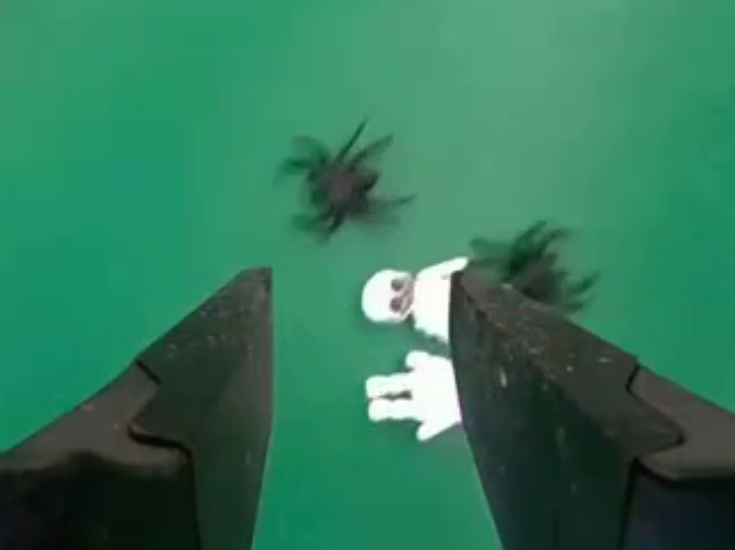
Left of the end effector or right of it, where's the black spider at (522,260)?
Right
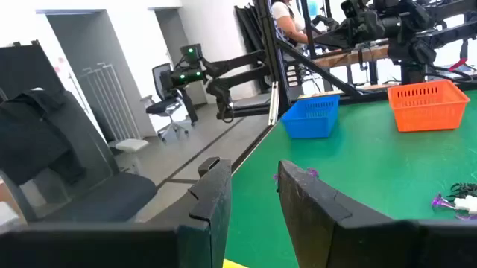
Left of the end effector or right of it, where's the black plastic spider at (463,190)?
Right
